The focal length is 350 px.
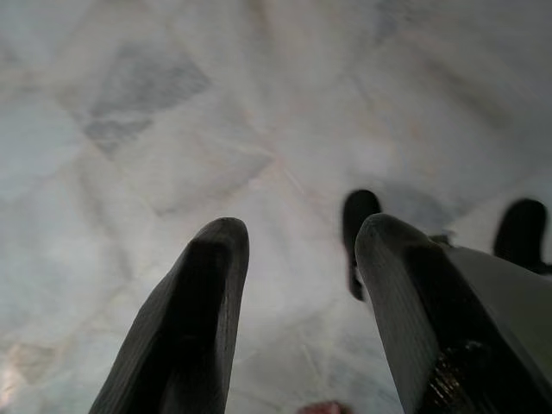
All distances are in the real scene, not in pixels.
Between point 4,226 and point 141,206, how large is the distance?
0.337 m

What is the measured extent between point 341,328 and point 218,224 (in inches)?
23.90

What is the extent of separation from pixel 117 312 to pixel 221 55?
0.530m

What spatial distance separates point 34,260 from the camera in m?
0.726

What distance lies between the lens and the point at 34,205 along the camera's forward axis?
0.722 metres

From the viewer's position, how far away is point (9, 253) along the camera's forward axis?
0.739 meters

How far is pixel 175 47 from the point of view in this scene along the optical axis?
2.052ft

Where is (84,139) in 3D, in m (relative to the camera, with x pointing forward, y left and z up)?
(0.677, 0.380, 0.133)

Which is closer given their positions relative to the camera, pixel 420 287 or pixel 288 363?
pixel 420 287

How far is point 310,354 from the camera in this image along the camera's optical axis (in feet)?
2.144

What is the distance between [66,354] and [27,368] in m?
0.103

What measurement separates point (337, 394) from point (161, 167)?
0.538 meters

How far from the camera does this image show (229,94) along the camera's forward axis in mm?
619

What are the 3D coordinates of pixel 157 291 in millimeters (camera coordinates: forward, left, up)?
(67, 24, -16)

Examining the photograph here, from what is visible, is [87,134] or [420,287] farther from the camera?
[87,134]

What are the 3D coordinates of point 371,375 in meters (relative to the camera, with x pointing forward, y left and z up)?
(0.644, -0.169, -0.311)

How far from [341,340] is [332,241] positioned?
0.187 metres

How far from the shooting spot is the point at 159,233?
2.166ft

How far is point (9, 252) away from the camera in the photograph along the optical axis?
2.424 feet

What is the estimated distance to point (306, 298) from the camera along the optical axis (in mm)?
643
